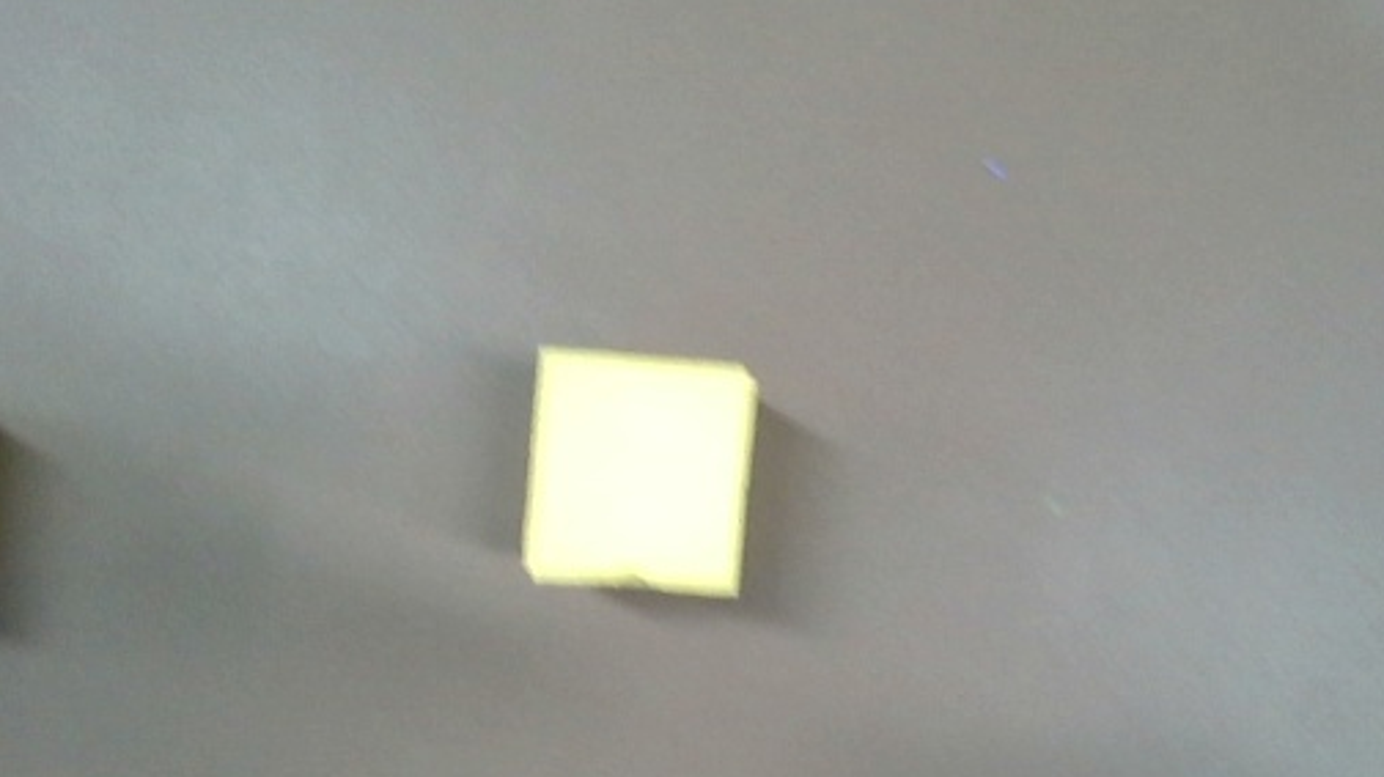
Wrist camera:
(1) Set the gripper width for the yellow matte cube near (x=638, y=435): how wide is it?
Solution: Around 61 mm
